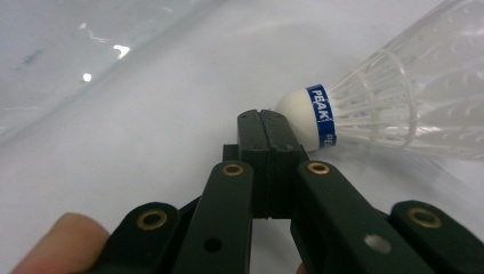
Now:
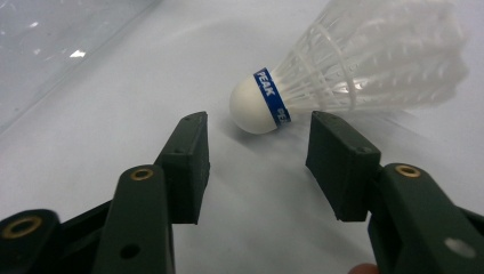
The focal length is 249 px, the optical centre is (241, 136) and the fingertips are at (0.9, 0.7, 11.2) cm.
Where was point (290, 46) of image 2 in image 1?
[356, 66]
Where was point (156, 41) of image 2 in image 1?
[229, 33]
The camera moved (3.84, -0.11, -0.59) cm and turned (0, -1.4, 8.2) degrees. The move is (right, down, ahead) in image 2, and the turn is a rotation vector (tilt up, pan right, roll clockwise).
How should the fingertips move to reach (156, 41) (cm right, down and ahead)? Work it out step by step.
In image 1: (229, 33)
Lens distortion: small
Corrected for the turn = (229, 33) rotated by (0, 1.4, -8.2) degrees = (221, 35)
Disparity in x = 221 − 156 = 65 px
Pixels from centre = 221 − 241 = -20 px
Depth = (focal length × move right − pixels from centre × move ahead) / disparity = (249 × 3.84 − (-20) × (-0.59)) / 65 = (956.16 − 11.8) / 65 = 944.36 / 65 = 14.5 cm
Right of the camera = (x − centre x) × depth / focal length = (156 − 241) × 14.5 / 249 = -4.9 cm
Down from the camera = (y − centre y) × depth / focal length = (41 − 136) × 14.5 / 249 = -5.5 cm
From the fingertips = (right, down, depth) − fingertips = (-4.9, -5.5, 14.5) − (0.9, 0.7, 11.2) = (-5.8, -6.2, 3.3) cm
Between the fingers? no
